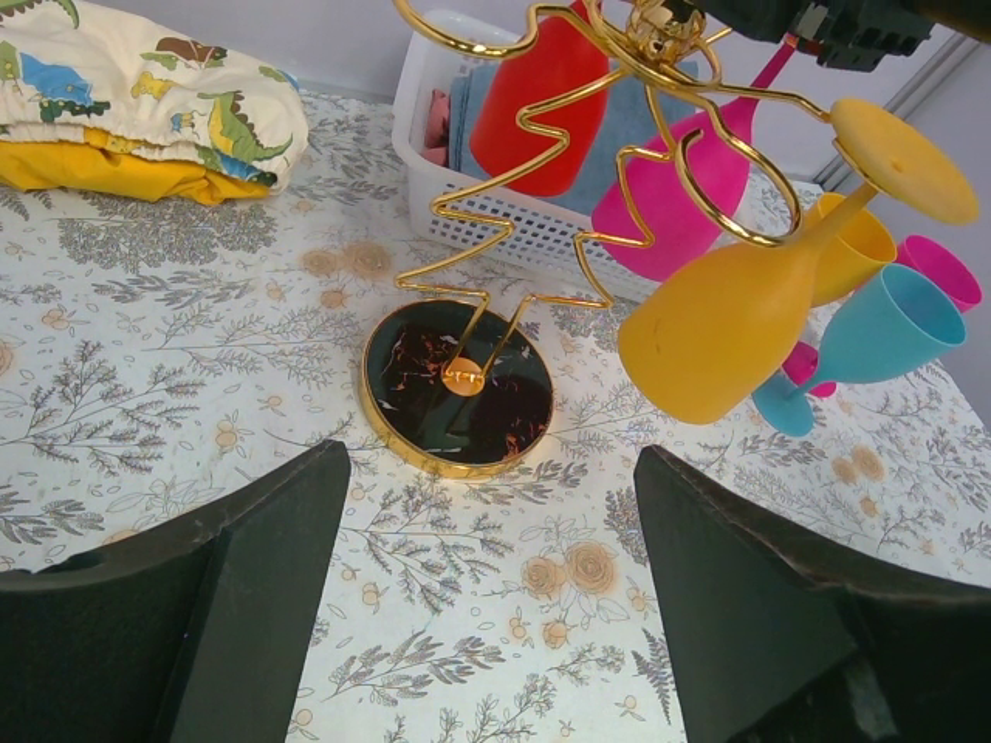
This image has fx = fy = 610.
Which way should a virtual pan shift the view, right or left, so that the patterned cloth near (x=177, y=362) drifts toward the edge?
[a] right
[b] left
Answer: [a] right
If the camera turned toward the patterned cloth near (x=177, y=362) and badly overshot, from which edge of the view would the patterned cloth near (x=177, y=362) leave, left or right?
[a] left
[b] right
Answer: [b] right
